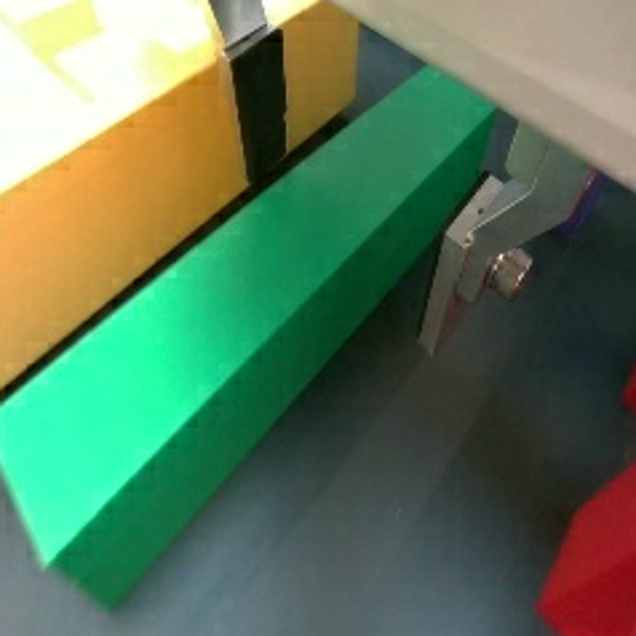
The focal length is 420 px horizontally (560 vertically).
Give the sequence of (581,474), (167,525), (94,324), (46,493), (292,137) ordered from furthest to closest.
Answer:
(292,137)
(94,324)
(581,474)
(167,525)
(46,493)

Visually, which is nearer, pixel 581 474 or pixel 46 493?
pixel 46 493

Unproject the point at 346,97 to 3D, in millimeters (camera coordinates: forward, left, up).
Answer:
(231, -16, 92)

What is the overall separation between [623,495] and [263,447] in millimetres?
101

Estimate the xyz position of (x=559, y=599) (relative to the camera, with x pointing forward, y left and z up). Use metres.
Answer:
(0.107, -0.063, -0.055)

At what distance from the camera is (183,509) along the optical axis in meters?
0.12

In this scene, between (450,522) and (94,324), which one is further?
(94,324)

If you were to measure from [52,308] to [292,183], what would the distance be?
0.302 ft

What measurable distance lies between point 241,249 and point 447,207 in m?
0.10

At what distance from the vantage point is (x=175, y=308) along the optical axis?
12.1 centimetres

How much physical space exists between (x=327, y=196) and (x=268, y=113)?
3.5 centimetres

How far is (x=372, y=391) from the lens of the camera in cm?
15.2

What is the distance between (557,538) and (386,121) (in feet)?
0.42

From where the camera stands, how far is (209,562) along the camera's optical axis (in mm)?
122

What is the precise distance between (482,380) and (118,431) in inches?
4.83

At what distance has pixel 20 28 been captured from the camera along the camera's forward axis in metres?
0.17

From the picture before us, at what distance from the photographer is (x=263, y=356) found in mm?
119

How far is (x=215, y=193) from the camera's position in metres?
0.19

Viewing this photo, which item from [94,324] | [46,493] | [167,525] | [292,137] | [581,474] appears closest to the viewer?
[46,493]

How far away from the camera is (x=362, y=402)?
0.15 meters

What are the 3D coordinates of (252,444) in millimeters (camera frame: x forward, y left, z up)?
(139, 22, -32)

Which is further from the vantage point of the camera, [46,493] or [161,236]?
[161,236]

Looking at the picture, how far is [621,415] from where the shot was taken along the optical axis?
150mm
